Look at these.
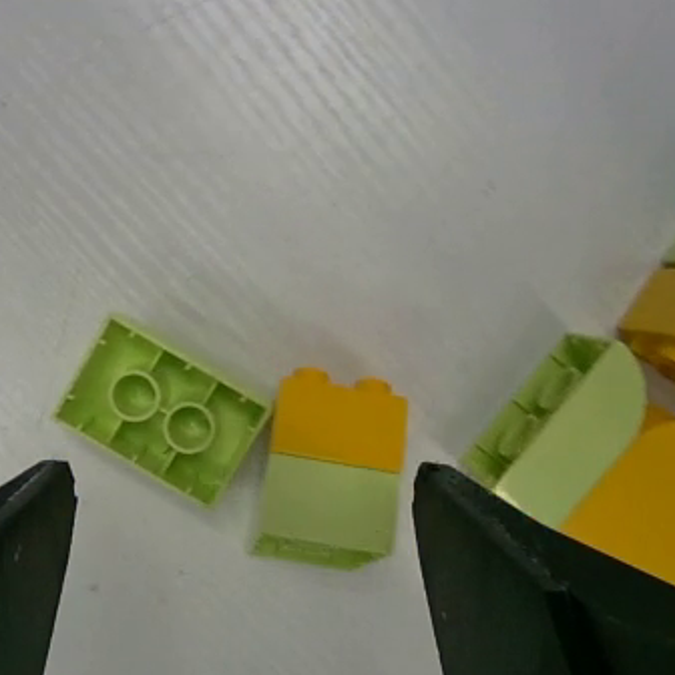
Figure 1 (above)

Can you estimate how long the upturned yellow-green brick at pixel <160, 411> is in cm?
around 4.6 centimetres
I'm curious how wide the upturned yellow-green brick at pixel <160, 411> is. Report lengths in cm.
Just about 2.9 centimetres.
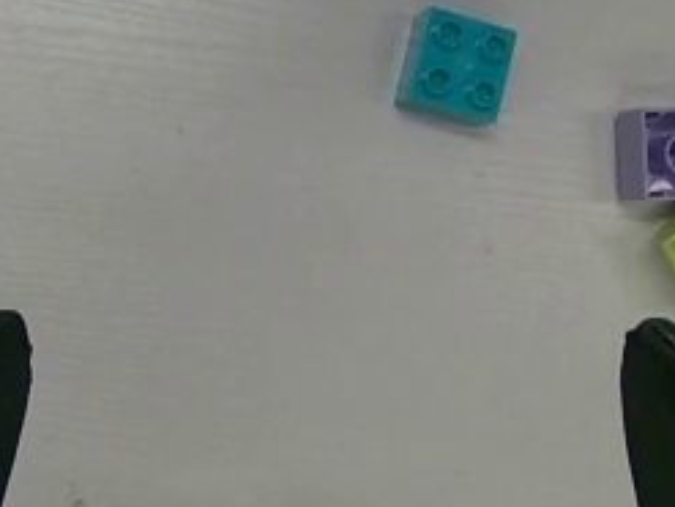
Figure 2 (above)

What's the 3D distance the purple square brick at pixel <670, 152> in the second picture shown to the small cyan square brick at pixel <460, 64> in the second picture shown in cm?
Straight line: 8.2 centimetres.
